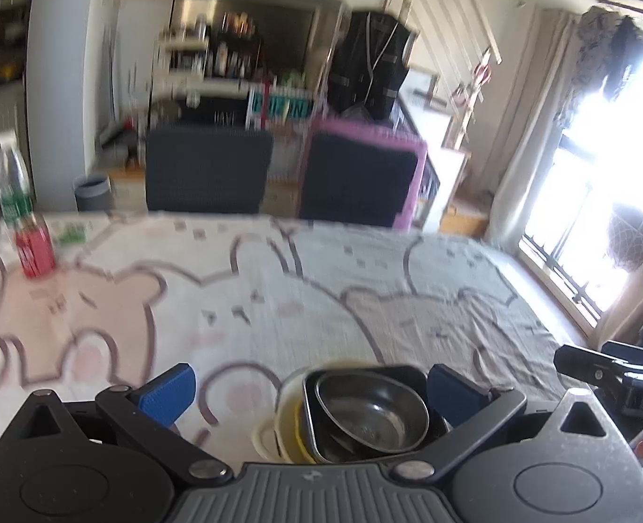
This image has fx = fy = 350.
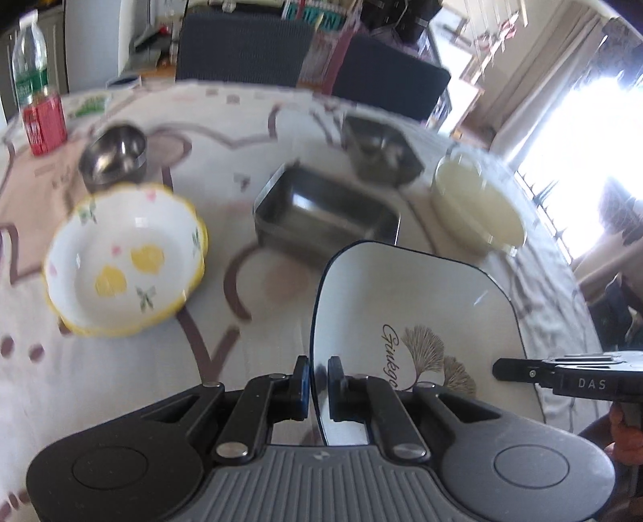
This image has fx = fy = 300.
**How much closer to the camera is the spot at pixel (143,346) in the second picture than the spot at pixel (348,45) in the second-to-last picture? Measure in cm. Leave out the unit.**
155.2

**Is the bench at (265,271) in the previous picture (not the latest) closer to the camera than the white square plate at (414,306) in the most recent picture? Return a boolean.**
false

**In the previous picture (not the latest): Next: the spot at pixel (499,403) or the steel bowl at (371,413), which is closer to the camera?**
spot at pixel (499,403)

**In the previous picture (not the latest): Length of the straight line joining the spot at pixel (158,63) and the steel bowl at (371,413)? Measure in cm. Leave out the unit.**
219.9

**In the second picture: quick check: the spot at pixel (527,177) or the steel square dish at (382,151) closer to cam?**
steel square dish at (382,151)

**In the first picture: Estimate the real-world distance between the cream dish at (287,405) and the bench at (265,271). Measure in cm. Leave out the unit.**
30.8

